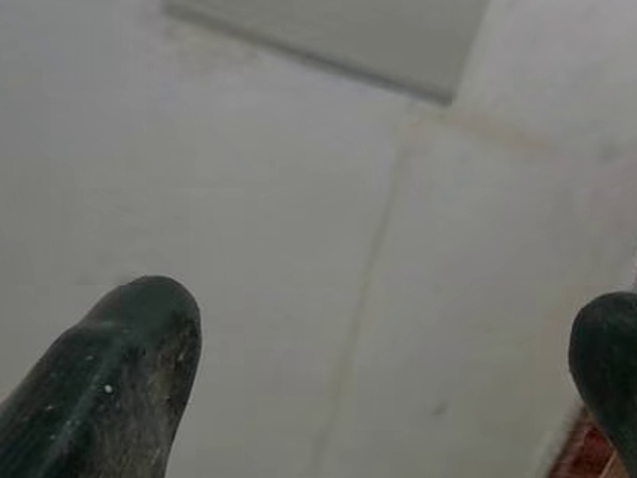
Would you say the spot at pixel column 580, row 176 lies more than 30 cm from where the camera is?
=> yes
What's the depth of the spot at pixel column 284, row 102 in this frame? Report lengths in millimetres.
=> about 627 mm
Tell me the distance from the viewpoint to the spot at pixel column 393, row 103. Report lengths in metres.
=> about 0.622 m
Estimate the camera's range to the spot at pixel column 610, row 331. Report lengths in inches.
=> about 3.6 in
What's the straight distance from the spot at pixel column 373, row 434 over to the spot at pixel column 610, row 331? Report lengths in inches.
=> about 28.6 in
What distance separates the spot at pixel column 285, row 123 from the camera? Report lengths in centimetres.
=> about 63.5 cm
